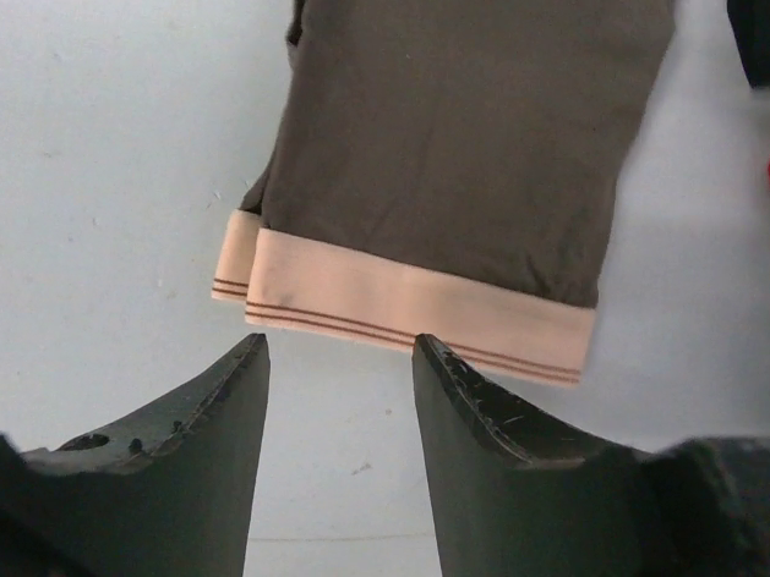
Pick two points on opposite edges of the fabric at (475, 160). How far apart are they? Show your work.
Real size ≈ 14.4 cm
Endpoints: (285, 110), (613, 197)
Size in the image = sqrt((613 - 285)^2 + (197 - 110)^2) = 339 px
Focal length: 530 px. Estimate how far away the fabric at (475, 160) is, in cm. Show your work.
Depth = focal length * real size / size in the image = 530 * 14.4 / 339 = 22.5 cm
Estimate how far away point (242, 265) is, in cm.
20.4
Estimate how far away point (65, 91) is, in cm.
20.4
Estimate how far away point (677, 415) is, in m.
0.249
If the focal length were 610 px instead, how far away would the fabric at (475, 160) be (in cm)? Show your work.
Depth = focal length * real size / size in the image = 610 * 14.4 / 339 = 25.9 cm
